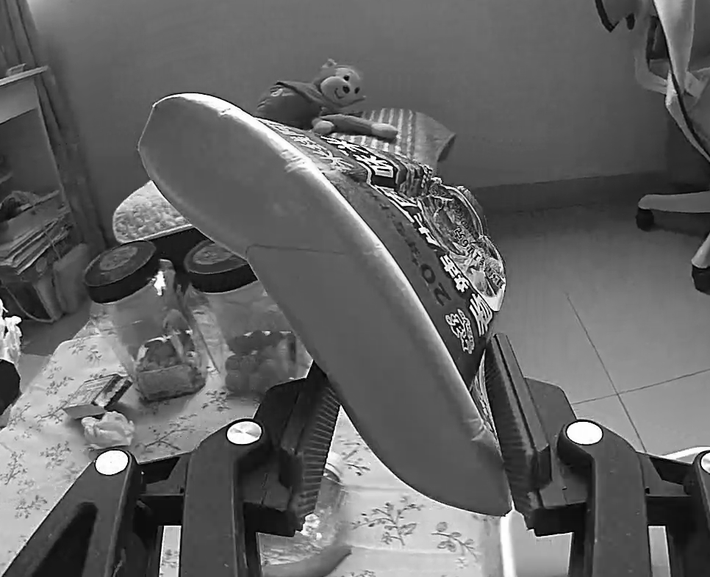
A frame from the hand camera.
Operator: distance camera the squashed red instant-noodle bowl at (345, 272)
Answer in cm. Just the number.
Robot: 8.8
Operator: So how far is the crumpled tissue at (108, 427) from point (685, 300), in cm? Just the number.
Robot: 105.7
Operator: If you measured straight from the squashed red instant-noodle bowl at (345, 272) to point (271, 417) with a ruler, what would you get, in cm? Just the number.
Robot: 3.5
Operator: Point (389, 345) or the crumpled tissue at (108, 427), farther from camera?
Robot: crumpled tissue at (108, 427)
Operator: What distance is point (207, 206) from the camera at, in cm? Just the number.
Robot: 10.4
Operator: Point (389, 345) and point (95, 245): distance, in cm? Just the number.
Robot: 157.5
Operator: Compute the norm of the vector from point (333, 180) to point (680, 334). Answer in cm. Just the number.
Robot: 91.0
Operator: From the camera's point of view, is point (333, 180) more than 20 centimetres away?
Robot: no
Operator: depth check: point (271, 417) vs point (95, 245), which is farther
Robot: point (95, 245)
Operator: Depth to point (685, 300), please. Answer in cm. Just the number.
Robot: 80.2
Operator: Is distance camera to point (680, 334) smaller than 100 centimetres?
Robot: yes
